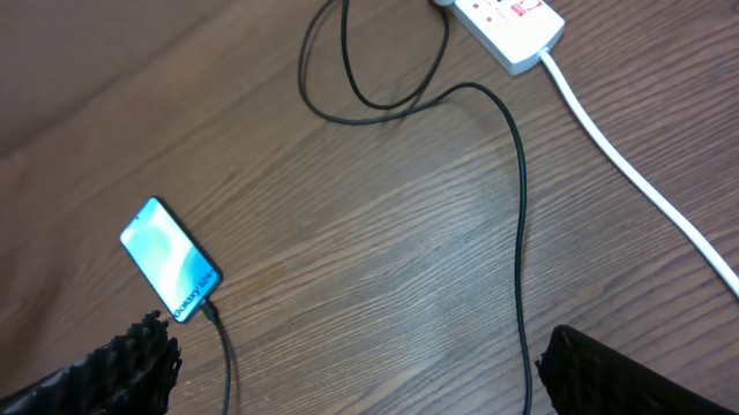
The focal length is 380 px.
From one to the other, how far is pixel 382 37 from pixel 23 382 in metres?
0.635

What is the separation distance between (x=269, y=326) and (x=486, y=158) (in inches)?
11.15

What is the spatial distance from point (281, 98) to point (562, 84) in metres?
0.312

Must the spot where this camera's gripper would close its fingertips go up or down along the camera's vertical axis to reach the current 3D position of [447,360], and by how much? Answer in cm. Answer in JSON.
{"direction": "down", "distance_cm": 10.4}

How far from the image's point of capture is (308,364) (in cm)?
37.5

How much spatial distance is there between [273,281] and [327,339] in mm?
87

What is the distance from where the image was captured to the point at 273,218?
427mm

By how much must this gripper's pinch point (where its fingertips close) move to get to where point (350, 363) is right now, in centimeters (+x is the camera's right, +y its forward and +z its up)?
(-1.5, 26.7, -11.8)

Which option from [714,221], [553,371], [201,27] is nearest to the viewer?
[553,371]

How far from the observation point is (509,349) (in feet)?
1.061

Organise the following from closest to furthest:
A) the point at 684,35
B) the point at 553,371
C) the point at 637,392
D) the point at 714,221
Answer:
the point at 637,392
the point at 553,371
the point at 714,221
the point at 684,35

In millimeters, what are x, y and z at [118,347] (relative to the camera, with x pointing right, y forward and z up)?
(-51, 76, -29)

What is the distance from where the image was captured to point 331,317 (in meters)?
0.379

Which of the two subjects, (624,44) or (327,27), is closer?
(624,44)

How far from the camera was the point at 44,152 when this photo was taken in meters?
0.585

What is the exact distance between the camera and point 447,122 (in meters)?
0.389

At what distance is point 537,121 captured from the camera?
36.1cm

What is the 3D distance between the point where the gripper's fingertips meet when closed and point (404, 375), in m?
0.280

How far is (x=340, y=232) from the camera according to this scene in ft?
1.304

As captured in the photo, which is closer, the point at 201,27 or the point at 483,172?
the point at 483,172

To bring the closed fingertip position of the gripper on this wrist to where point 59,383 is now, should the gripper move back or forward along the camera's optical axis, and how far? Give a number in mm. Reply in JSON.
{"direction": "back", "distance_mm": 32}

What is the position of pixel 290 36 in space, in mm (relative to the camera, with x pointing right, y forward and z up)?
(-98, 482, 219)

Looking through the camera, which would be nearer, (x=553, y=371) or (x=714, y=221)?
(x=553, y=371)

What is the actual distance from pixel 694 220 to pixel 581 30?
20.4 centimetres

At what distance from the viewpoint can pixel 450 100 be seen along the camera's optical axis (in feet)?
1.290

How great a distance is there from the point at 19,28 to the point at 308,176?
414 mm

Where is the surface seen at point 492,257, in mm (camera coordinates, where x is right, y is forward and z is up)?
(116, 346, -48)
